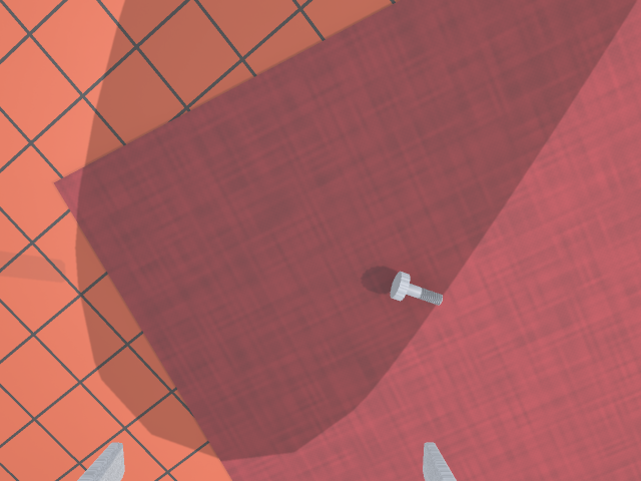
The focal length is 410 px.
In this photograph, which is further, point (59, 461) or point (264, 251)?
point (59, 461)

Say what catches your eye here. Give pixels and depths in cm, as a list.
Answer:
- bolt [413, 290]: 20.4 cm

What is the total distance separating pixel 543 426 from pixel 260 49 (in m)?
0.251

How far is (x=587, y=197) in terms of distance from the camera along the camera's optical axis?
206 mm

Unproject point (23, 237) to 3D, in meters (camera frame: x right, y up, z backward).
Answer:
(-0.154, 0.001, -0.211)

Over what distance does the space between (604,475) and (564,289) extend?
11.6cm

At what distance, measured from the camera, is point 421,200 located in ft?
0.676

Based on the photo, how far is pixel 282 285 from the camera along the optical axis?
214 millimetres

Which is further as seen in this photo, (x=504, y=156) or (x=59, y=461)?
(x=59, y=461)

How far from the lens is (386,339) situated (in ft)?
0.719

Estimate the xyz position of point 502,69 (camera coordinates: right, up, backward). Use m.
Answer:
(0.087, 0.082, -0.195)

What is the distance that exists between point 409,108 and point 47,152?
0.181m

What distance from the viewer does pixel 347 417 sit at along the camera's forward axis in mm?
227

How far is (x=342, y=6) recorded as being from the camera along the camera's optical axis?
19.2 cm

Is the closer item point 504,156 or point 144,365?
point 504,156

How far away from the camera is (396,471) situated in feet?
0.765

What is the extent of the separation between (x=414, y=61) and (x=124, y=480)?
0.278 m

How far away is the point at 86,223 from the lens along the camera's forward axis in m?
0.208
